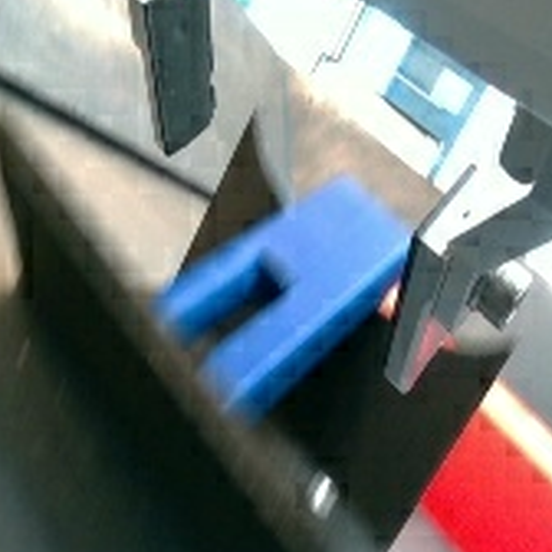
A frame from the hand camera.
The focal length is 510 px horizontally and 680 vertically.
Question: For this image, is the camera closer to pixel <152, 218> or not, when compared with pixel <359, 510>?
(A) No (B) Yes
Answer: (A) No

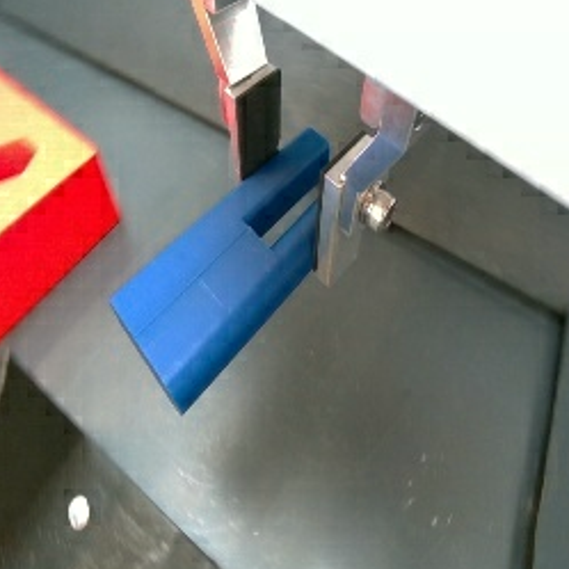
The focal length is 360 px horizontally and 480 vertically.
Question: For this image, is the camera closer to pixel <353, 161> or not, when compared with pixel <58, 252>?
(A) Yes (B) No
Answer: (A) Yes

